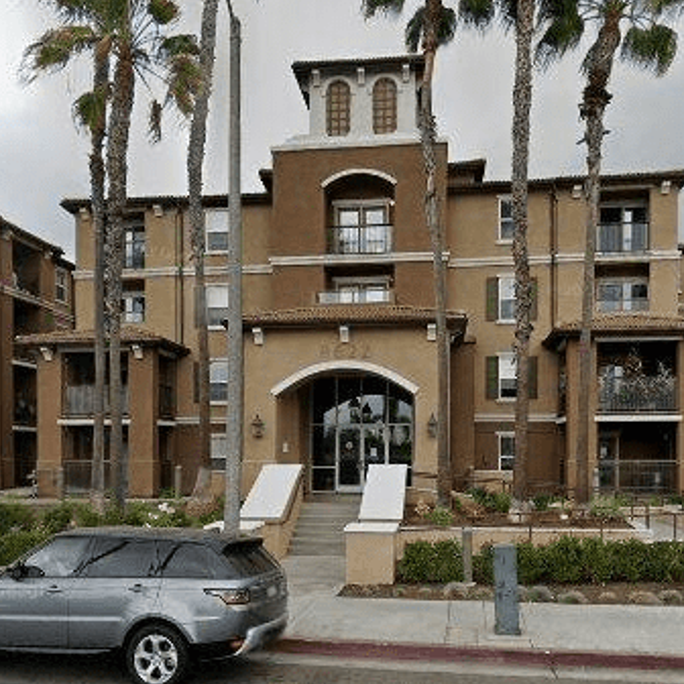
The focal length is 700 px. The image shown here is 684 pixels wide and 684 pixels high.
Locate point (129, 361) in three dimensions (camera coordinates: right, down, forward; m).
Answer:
(-7.86, 0.88, 26.54)

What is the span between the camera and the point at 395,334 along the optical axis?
21.0 m

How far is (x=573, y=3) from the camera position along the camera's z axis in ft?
63.1

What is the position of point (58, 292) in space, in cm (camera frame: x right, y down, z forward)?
(-1480, -232, 3813)

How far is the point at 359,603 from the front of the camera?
10781mm

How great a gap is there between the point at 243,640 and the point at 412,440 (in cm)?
1564

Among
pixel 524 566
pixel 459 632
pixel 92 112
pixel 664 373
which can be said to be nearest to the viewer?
pixel 459 632

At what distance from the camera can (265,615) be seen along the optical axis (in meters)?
7.43

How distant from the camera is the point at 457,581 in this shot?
11.9 m

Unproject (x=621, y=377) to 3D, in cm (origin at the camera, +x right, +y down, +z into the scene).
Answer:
(951, 130, 2367)

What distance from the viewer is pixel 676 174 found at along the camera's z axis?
90.0 feet

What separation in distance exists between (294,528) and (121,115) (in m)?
11.0

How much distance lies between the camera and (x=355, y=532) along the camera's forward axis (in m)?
12.3

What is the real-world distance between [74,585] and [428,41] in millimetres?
16850

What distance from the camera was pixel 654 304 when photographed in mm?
27579

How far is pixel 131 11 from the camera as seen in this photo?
18.3m

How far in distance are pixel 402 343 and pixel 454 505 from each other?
224 inches

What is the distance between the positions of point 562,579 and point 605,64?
44.6 ft

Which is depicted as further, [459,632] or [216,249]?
[216,249]

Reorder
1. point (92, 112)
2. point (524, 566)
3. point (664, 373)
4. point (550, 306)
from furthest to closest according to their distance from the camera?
point (550, 306) > point (664, 373) > point (92, 112) > point (524, 566)

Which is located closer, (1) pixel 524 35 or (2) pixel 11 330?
(1) pixel 524 35

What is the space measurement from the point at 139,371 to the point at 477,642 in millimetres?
20464
